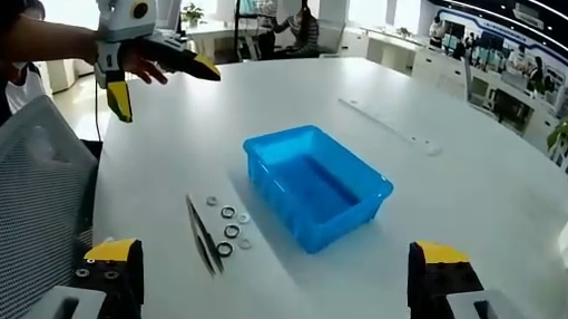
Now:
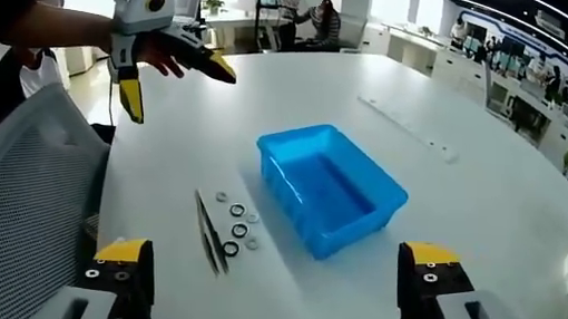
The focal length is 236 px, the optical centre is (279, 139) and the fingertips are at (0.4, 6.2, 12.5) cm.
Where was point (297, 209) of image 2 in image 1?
[287, 207]
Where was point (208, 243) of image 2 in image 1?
[202, 245]
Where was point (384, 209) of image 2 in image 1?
[370, 200]
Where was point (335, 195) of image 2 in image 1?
[322, 192]
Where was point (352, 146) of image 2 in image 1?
[336, 145]
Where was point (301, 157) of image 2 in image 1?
[287, 159]
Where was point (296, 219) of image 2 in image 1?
[286, 216]
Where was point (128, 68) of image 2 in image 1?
[115, 72]
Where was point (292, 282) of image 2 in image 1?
[286, 277]
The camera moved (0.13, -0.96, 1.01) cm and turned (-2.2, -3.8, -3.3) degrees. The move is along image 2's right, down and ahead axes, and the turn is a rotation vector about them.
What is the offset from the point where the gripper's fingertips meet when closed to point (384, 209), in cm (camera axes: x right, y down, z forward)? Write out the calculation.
Match in image 1: (370, 200)
Lens distortion: too large to triangulate
Depth by eye ~ 21.5 cm
Right of the camera ~ 10.7 cm
Down from the camera ~ 7.1 cm
From the fingertips = (right, down, depth) - fingertips = (10.7, 7.1, 21.5) - (0.4, 6.2, 12.5) = (10.3, 0.9, 9.0) cm
Would closing now pinch that exact spot? no
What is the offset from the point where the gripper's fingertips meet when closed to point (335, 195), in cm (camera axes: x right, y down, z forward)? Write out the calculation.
Match in image 1: (322, 192)
Lens distortion: small
With the camera's turn undone = (322, 192) rotated by (2.2, 3.8, 3.3) degrees = (335, 186)
Disparity in y = 186 - 195 = -9 px, too small to triangulate
Depth by eye ~ 29.7 cm
Right of the camera ~ 7.4 cm
Down from the camera ~ 7.4 cm
From the fingertips = (right, down, depth) - fingertips = (7.4, 7.4, 29.7) - (0.4, 6.2, 12.5) = (7.0, 1.2, 17.2) cm
Would closing now pinch that exact spot? no
